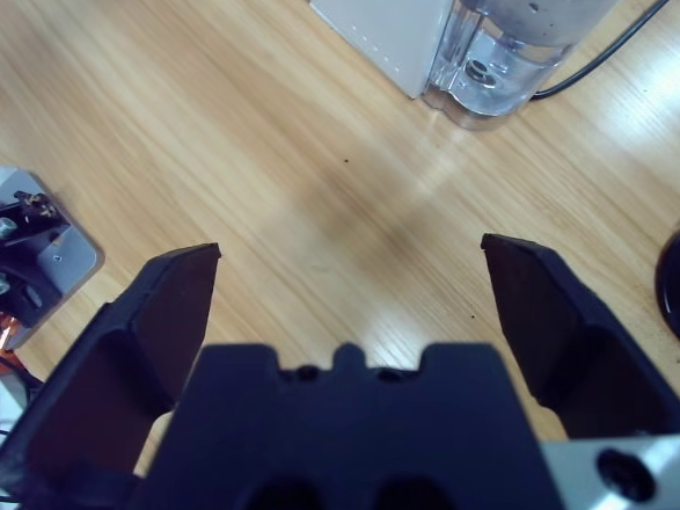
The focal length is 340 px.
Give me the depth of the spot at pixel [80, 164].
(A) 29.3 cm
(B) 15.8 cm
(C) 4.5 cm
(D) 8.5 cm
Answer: A
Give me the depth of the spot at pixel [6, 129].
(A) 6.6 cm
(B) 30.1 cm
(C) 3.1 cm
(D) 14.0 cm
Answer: B
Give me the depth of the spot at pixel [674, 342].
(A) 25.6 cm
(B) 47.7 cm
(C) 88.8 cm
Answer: A
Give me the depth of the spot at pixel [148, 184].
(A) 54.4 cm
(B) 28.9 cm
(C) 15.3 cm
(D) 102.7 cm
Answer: B
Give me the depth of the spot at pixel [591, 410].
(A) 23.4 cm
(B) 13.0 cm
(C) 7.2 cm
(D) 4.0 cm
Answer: C
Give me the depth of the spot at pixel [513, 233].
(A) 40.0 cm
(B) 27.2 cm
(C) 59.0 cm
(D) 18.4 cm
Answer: B
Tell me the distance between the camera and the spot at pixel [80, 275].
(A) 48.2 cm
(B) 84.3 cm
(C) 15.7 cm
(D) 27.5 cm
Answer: D
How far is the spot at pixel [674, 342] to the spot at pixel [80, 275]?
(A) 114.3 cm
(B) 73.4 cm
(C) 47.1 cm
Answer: C
